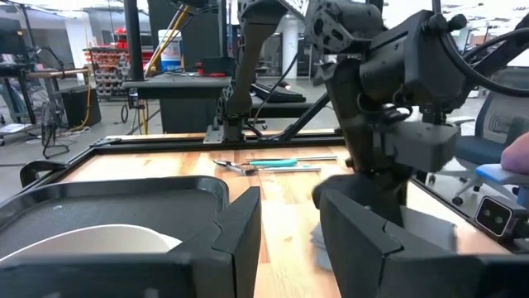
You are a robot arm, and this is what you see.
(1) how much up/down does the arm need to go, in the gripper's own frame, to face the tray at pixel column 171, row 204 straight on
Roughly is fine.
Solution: 0.19 m down
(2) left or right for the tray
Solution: left
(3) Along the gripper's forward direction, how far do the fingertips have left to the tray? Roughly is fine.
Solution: about 0.31 m
